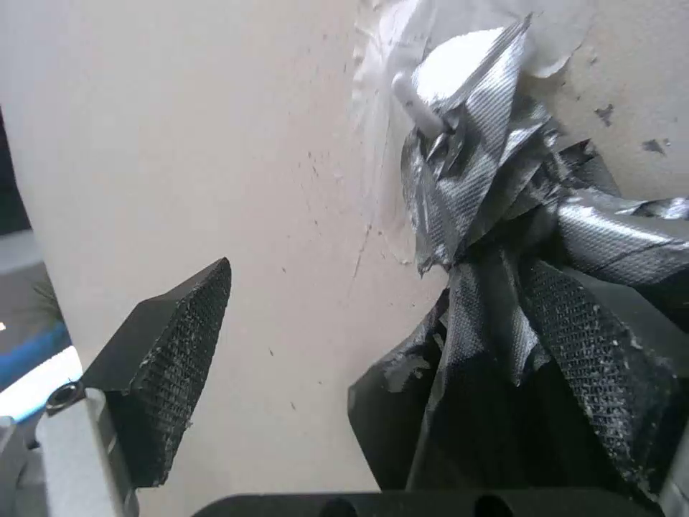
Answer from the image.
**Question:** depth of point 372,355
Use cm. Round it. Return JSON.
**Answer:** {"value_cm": 23}

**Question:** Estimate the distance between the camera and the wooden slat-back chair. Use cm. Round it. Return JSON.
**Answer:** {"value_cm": null}

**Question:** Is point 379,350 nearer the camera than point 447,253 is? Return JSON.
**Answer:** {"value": false}

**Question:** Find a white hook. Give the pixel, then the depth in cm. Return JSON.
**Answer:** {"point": [417, 108], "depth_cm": 12}

